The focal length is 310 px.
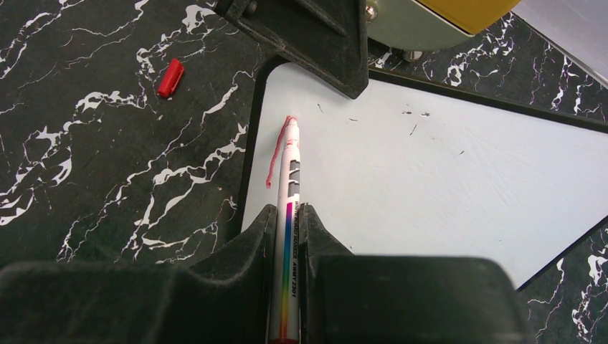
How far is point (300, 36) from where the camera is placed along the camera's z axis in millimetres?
146

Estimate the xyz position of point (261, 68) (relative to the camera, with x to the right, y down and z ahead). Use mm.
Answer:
(-24, -59, 171)

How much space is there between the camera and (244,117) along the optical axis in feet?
1.138

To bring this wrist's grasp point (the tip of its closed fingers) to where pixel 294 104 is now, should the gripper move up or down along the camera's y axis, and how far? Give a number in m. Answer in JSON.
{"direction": "up", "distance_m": 0.060}

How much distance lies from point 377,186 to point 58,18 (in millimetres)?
369

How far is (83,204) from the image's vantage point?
0.290 meters

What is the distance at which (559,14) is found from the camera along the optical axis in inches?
19.05

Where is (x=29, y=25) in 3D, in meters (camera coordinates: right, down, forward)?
(-0.281, -0.153, 0.315)

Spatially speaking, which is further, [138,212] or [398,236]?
[138,212]

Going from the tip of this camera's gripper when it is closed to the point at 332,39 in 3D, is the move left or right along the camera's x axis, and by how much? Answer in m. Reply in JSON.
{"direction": "right", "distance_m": 0.021}

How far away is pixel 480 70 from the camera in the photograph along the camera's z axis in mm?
445

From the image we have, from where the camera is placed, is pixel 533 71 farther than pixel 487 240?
Yes

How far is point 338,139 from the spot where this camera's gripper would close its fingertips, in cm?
7.2

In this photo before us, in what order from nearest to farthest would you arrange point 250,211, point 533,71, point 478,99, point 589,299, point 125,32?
point 478,99 → point 250,211 → point 125,32 → point 589,299 → point 533,71

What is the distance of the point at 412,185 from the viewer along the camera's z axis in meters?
0.227

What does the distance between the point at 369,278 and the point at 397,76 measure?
0.162 m

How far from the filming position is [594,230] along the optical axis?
26.2 cm

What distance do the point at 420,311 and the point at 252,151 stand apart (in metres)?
0.182

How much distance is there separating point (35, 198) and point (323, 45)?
0.985ft

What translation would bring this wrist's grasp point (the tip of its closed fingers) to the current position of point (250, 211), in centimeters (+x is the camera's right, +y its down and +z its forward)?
(-3.3, 1.0, 8.9)

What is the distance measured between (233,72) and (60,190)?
0.209 m

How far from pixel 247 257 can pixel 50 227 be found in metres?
0.294

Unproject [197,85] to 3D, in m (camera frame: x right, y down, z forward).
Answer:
(-0.118, -0.099, 0.342)

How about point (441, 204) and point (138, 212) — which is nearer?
point (441, 204)

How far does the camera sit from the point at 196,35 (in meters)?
0.355

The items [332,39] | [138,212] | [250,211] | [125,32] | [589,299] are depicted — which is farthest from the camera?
[589,299]

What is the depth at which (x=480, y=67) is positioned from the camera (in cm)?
44.7
